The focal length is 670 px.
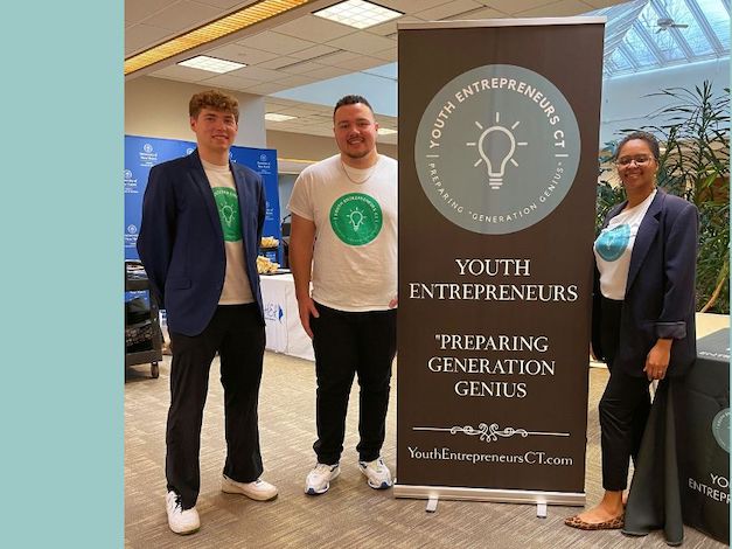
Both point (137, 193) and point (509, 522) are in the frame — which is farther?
point (137, 193)

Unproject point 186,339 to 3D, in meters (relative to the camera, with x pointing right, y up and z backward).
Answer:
(-0.68, -0.24, -2.59)

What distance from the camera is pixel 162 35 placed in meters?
7.05

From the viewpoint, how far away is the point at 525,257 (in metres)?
2.63

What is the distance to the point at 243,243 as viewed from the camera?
2683mm

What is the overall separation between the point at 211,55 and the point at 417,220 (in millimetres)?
6117

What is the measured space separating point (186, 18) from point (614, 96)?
9.72 m

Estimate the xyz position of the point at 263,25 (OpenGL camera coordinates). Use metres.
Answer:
(-0.99, 2.42, -6.58)

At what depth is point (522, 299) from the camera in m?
2.66

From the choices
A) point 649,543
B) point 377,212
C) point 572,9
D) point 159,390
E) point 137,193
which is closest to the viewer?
point 649,543

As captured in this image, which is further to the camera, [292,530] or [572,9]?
[572,9]

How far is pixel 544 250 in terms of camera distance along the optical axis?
103 inches

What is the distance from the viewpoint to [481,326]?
2706 millimetres

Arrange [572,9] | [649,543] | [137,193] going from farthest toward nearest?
1. [137,193]
2. [572,9]
3. [649,543]

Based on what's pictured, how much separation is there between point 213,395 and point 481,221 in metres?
2.70

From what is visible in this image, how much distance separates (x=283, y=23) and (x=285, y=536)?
535 cm

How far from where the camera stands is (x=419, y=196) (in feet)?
8.83

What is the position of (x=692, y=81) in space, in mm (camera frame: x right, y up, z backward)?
(6198, 3677, -12154)

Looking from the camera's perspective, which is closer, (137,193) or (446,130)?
(446,130)

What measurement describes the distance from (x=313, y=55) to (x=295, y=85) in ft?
5.76

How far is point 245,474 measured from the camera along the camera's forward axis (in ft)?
9.56

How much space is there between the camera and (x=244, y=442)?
9.49 ft

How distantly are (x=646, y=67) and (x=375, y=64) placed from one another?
718 cm
